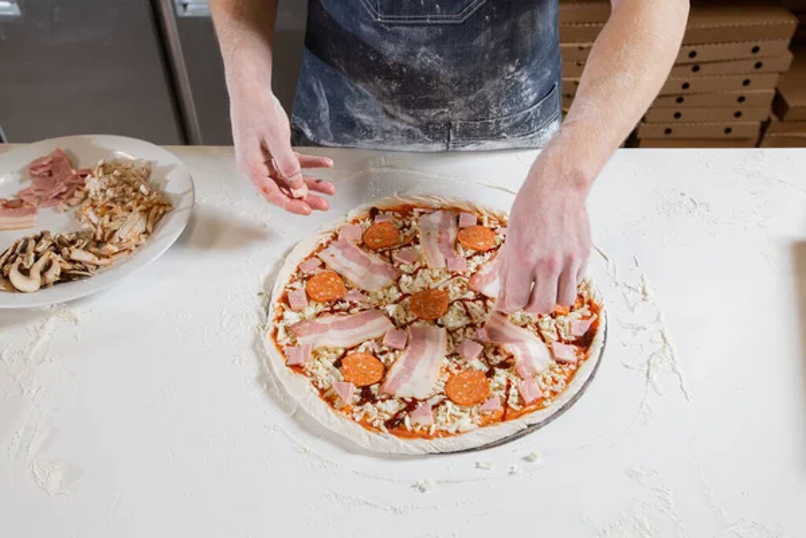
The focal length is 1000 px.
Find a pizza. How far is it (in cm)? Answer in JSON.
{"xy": [423, 331], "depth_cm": 98.1}
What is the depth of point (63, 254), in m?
1.031
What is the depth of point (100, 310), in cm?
102.6
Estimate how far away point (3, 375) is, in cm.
96.6
